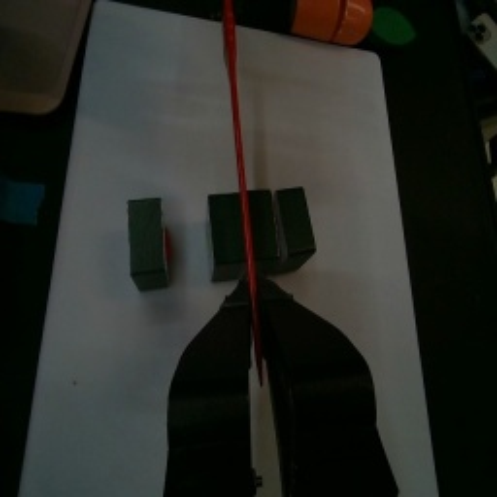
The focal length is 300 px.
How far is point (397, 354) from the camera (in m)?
0.21
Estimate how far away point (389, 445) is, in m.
0.19
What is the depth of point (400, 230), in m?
0.23
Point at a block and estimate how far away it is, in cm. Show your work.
Location: (146, 231)
Edges: (131, 245), (164, 243)
Span in pixels = sqrt((164 - 131)^2 + (245 - 243)^2) = 33 px
True span: about 1.8 cm
Depth = focal length * true span / span in pixels = 300 * 1.8 / 33 = 16.4 cm
